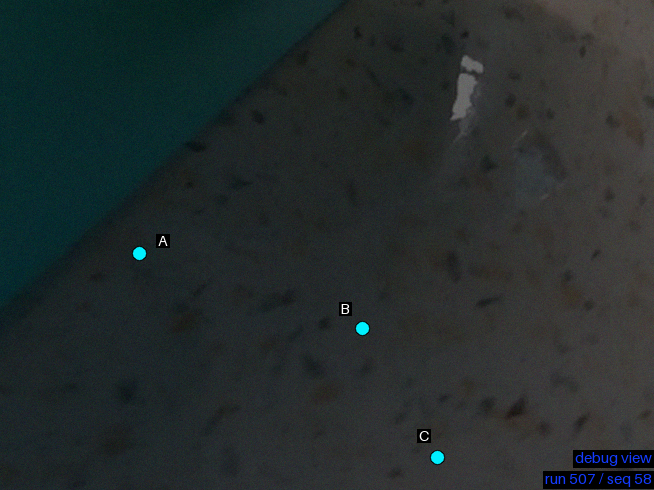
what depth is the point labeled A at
Looks like 79 mm.
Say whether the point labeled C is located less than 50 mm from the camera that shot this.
nope
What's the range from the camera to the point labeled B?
About 84 mm.
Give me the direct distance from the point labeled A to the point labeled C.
Around 40 mm.
